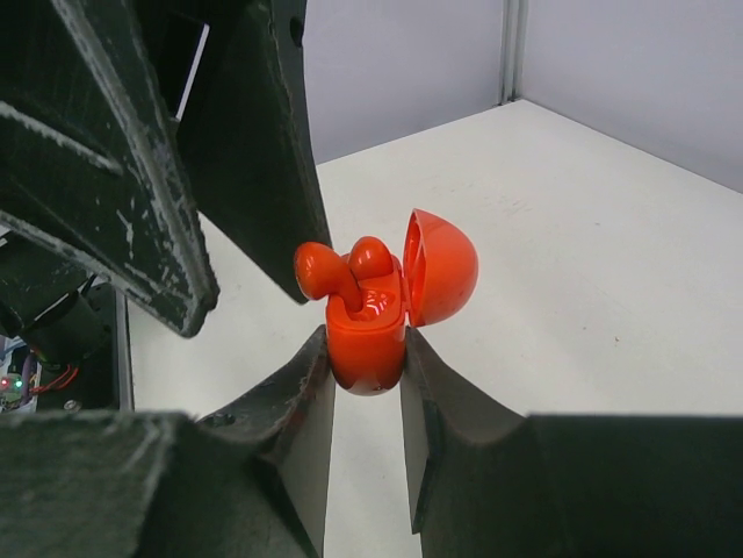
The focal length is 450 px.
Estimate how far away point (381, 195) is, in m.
0.620
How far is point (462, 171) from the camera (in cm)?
64.5
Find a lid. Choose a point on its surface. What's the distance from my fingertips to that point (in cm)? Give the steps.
Where the fingertips would meet: pixel (368, 335), depth ~ 14.9 cm
Lid: pixel (439, 258), depth ~ 10.8 cm
Ahead = object depth - fingertip depth = 10.8 - 14.9 = -4.1 cm
Right of the fingertips ~ 1.7 cm
Down from the fingertips ~ -2.3 cm
Distance = sqrt(ahead**2 + right**2 + down**2) = sqrt((-4.1)**2 + 1.7**2 + (-2.3)**2) = 5.0 cm
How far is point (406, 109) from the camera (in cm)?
81.3
